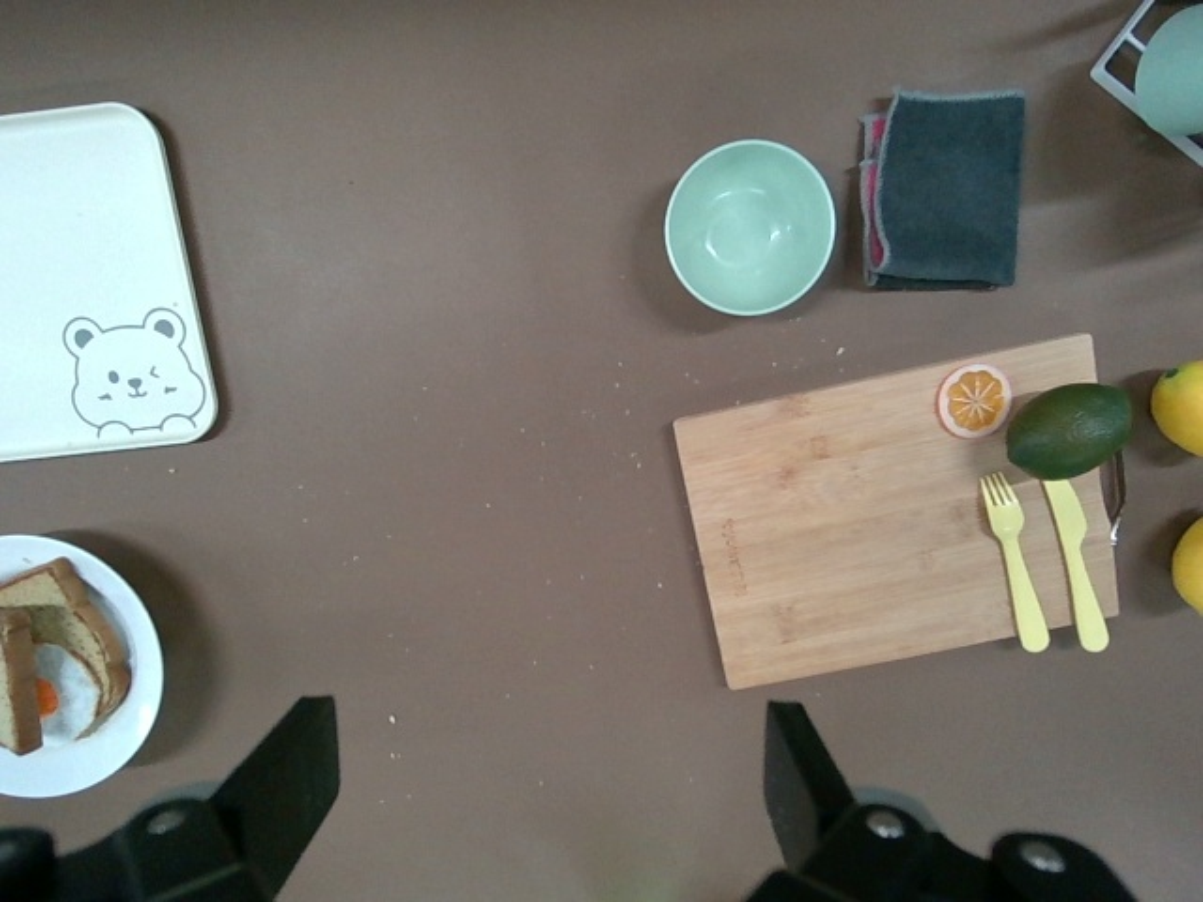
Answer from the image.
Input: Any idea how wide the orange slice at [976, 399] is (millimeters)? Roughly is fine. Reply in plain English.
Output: 58 mm, roughly.
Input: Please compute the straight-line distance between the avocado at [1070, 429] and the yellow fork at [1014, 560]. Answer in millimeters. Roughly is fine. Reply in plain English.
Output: Around 128 mm.
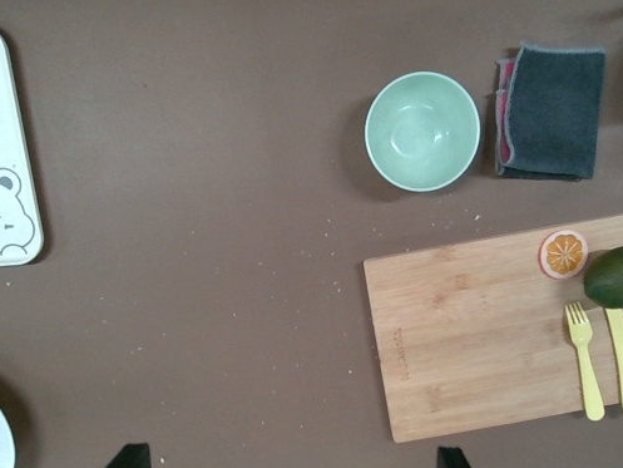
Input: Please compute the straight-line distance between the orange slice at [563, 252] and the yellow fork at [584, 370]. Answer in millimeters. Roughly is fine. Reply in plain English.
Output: Around 153 mm.
